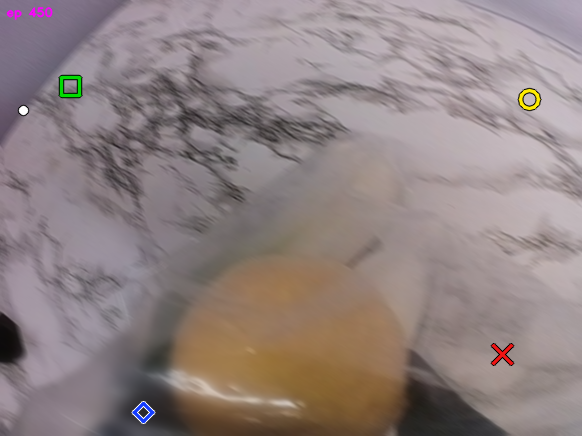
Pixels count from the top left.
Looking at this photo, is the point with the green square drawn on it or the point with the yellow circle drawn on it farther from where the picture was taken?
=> The point with the green square drawn on it.
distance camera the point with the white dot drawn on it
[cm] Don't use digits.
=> Thirty-nine centimetres.
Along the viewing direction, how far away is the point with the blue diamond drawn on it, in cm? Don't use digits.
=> Six centimetres.
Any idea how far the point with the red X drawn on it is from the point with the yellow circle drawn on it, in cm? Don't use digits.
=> Twenty-four centimetres.
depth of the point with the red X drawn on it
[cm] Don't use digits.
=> Sixteen centimetres.
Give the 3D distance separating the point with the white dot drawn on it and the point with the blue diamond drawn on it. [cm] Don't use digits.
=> Fifty-eight centimetres.
